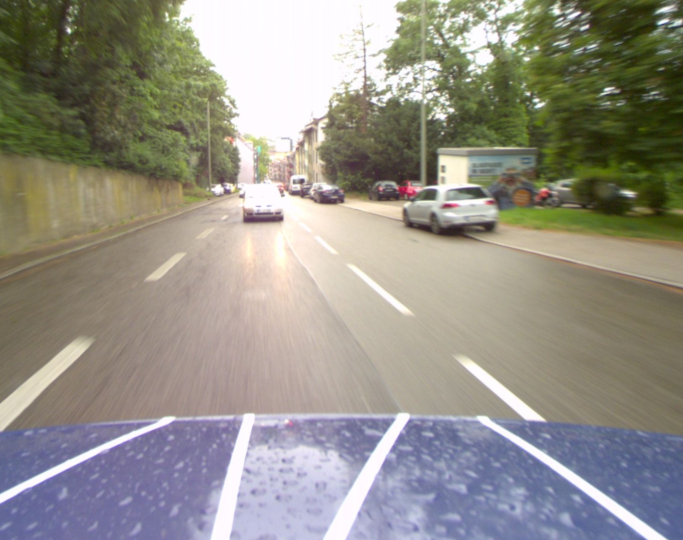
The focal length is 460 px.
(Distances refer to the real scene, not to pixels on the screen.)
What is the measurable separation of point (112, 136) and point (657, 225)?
19.4m

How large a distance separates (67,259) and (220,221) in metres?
9.57

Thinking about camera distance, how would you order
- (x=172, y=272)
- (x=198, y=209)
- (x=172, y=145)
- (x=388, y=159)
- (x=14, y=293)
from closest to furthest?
(x=14, y=293) → (x=172, y=272) → (x=172, y=145) → (x=198, y=209) → (x=388, y=159)

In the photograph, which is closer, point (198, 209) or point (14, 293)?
point (14, 293)

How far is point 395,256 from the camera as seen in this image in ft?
36.1

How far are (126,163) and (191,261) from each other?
10.6m

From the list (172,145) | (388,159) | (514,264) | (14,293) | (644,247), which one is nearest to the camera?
(14,293)

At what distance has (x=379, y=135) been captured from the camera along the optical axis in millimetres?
38303

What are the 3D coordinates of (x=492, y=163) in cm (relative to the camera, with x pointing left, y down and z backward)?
(-629, -468, -2101)

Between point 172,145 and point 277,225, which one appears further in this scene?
point 172,145

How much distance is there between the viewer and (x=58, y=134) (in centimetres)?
1161

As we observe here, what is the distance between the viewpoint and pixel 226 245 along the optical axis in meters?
12.4

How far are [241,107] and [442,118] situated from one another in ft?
109

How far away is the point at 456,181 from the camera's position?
72.7 feet

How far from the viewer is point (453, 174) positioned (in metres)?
22.4

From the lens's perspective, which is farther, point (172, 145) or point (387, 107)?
point (387, 107)

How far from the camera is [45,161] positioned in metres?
11.1

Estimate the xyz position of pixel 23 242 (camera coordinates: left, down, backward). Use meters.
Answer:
(7.88, -0.57, -10.10)

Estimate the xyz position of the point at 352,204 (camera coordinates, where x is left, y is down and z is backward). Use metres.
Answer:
(-0.59, -4.89, -34.26)

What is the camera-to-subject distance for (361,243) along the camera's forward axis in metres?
13.1

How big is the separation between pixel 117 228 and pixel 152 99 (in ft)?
36.7

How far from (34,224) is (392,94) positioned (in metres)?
41.2

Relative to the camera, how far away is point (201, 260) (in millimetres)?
9967
